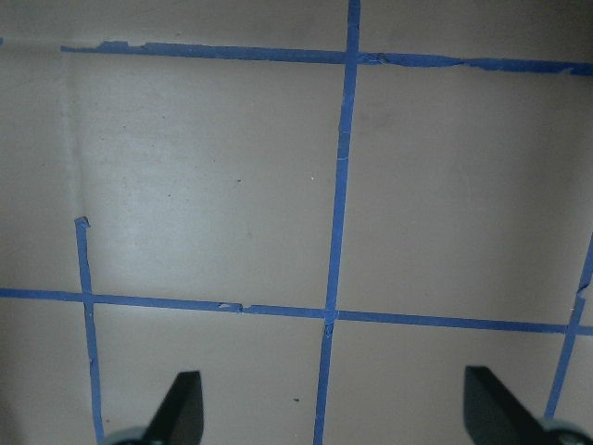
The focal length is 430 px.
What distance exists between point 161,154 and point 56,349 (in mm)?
244

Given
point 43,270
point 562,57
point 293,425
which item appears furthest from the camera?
point 293,425

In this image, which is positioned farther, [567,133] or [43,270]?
[43,270]

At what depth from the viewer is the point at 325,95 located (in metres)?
0.368

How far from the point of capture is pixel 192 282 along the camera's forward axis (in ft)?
1.388

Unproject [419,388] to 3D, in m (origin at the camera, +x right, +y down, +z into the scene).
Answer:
(0.124, 0.174, 0.446)

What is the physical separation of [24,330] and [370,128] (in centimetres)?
40.7

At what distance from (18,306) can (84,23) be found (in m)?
0.287

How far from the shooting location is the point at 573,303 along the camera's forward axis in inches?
16.22

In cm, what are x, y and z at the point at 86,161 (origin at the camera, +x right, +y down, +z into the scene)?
(-19.6, -5.5, 39.3)

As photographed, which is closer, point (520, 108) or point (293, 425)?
point (520, 108)

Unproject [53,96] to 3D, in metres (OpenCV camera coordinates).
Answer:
(-0.219, -0.111, 0.378)

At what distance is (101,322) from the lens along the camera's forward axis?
17.32 inches

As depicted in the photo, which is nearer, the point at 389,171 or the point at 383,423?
the point at 389,171

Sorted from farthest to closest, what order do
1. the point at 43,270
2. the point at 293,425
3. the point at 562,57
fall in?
the point at 293,425
the point at 43,270
the point at 562,57

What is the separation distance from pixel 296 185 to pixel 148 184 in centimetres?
13.7

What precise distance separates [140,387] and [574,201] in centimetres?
46.8

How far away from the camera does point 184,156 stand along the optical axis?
0.388m

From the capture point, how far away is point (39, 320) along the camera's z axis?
0.442 m

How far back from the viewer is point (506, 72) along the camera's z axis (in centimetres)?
35.7

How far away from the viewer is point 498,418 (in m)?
0.119

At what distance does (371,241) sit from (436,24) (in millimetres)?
193

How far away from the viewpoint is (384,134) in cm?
37.6
